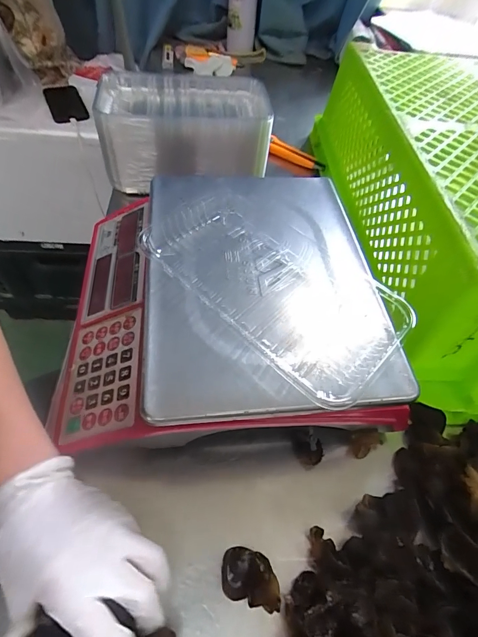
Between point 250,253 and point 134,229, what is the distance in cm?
15.8

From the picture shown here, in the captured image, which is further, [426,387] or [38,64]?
[38,64]

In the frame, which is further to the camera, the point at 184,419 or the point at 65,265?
the point at 65,265

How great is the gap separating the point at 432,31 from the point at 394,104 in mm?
366

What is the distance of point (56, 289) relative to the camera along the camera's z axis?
1196 millimetres

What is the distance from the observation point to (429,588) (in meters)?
0.261

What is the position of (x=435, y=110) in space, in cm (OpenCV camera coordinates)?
(21.5, -22.8, 39.2)

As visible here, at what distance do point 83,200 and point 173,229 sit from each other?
640 mm

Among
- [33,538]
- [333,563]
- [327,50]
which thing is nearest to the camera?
[33,538]

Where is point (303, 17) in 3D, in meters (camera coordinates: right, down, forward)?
(0.119, -0.556, 0.659)

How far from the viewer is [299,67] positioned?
781 millimetres

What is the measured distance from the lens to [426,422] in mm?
367

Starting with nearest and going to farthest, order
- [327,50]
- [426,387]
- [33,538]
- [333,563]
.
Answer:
1. [33,538]
2. [333,563]
3. [426,387]
4. [327,50]

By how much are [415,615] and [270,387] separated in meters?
0.178

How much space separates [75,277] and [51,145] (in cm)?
48.3

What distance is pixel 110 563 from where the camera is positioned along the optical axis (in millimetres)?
240

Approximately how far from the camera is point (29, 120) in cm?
81.2

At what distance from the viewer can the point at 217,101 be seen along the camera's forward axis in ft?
1.679

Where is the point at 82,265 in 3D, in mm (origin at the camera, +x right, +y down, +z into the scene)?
(-485, -164, 1105)

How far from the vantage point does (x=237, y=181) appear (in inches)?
16.14

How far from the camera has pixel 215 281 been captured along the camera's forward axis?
32.9 centimetres

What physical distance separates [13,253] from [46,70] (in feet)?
1.663
